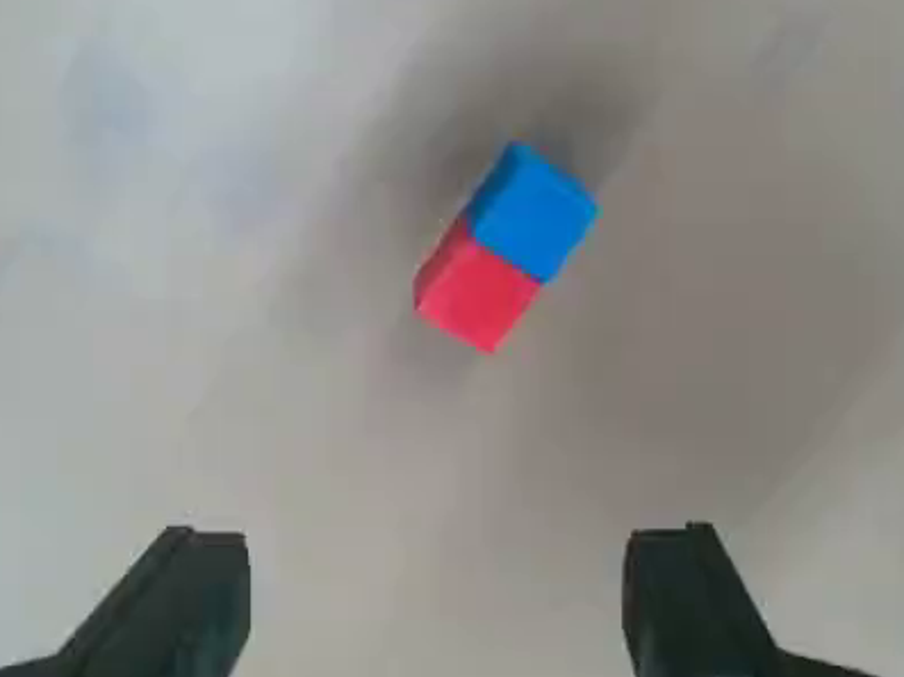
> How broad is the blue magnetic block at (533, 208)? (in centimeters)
Somewhere near 4.3 centimeters.
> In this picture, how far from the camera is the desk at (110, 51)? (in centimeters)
About 31.9 centimeters from the camera.
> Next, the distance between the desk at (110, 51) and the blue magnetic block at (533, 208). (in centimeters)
Straight line: 16.4 centimeters.
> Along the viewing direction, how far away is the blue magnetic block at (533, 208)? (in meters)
Approximately 0.324 meters.
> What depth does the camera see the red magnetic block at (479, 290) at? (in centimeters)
Close to 33.2 centimeters.
